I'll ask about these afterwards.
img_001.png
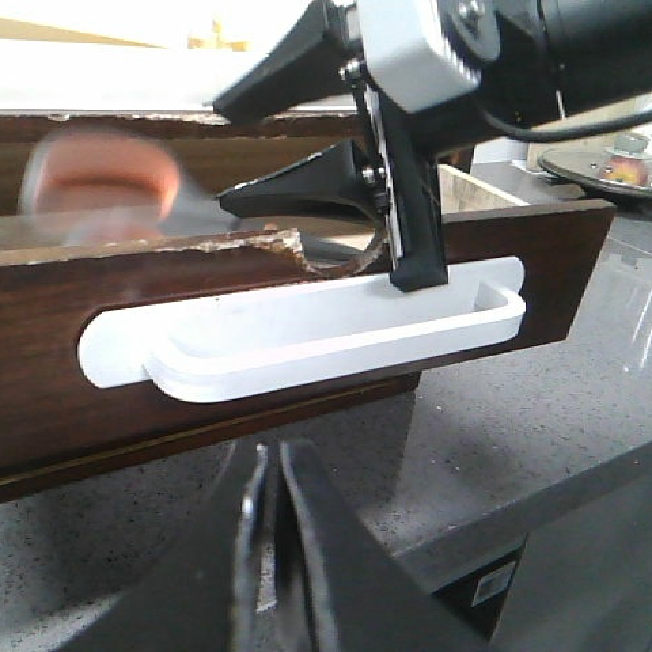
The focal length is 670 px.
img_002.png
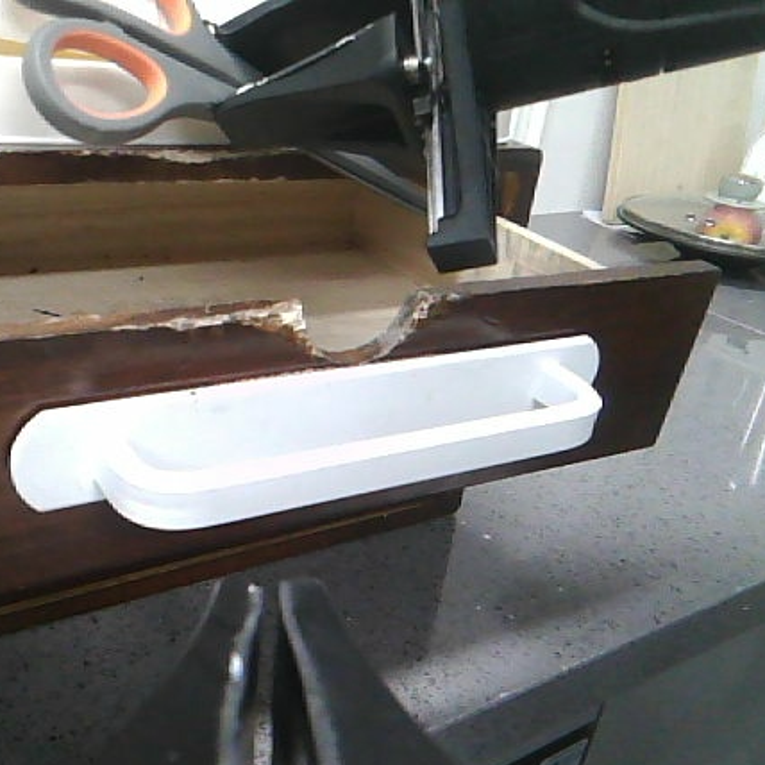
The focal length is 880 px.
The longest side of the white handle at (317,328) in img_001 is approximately 17.9 cm.
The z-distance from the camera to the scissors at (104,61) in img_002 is 29.6 cm.
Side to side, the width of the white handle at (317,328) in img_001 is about 3.7 cm.
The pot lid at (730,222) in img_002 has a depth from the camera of 112.1 cm.
